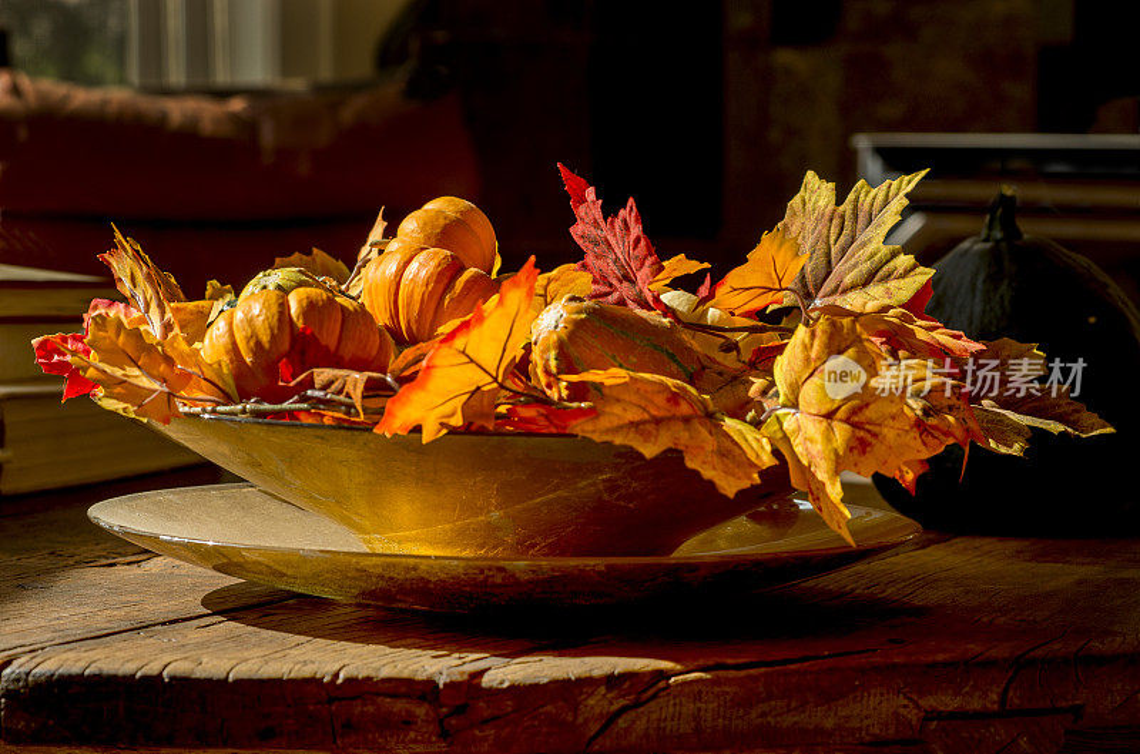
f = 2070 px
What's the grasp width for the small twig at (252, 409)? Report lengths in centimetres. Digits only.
0.5
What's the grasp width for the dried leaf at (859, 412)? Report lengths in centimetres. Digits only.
8.1
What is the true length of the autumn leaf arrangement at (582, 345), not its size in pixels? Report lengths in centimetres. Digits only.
45.8
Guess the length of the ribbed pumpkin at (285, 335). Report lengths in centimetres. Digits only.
7.7
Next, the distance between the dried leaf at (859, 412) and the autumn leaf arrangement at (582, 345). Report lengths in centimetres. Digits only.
11.8
